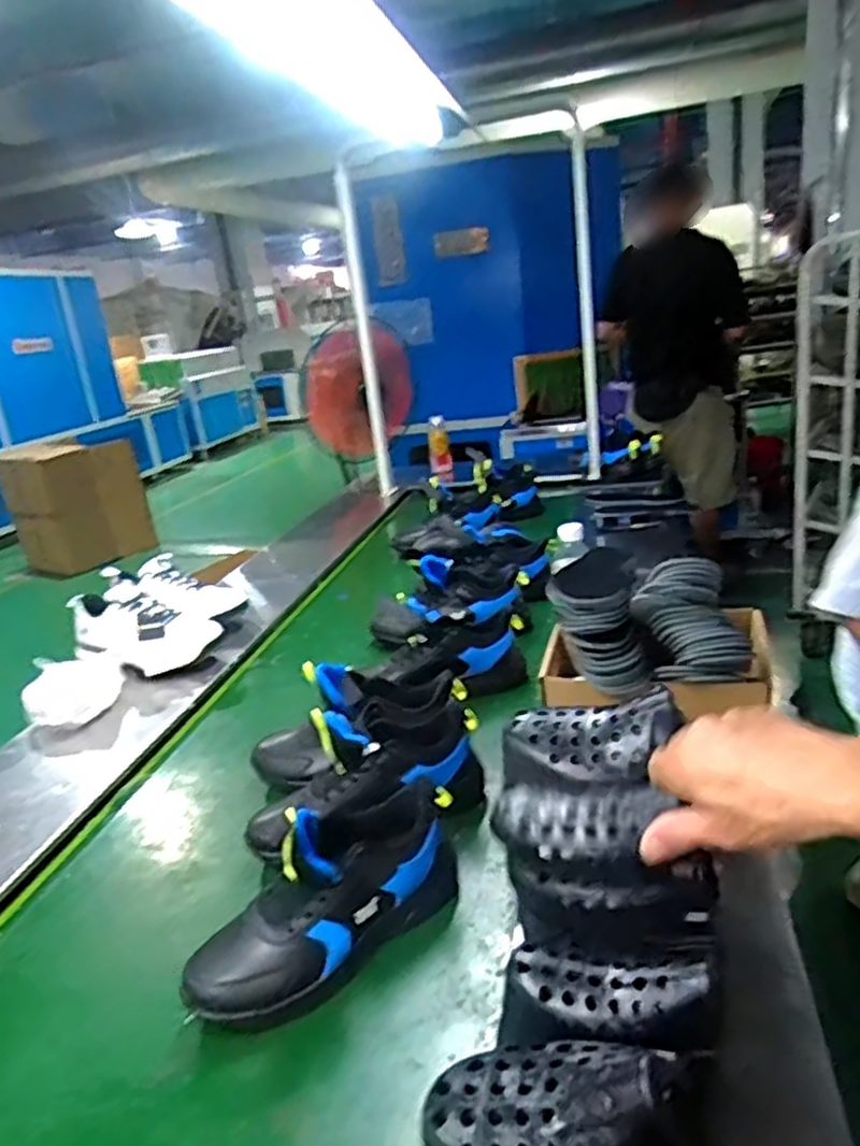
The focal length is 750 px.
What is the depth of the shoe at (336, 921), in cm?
70.7
